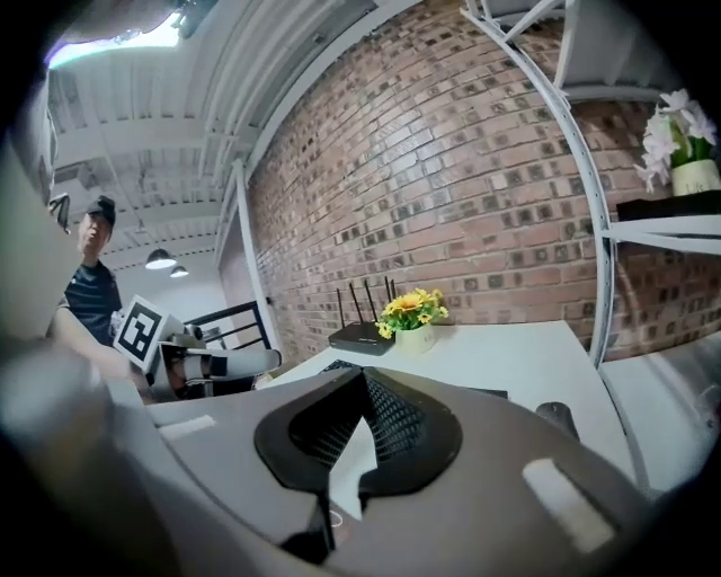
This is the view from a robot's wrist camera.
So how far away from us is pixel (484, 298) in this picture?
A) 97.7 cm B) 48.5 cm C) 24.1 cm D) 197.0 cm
B
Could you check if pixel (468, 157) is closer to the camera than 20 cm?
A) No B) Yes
A
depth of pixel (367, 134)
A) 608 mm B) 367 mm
A
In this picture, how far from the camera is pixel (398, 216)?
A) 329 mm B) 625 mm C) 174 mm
B
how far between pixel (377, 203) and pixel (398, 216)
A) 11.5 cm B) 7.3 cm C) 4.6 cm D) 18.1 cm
A
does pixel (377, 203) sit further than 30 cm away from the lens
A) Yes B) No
A
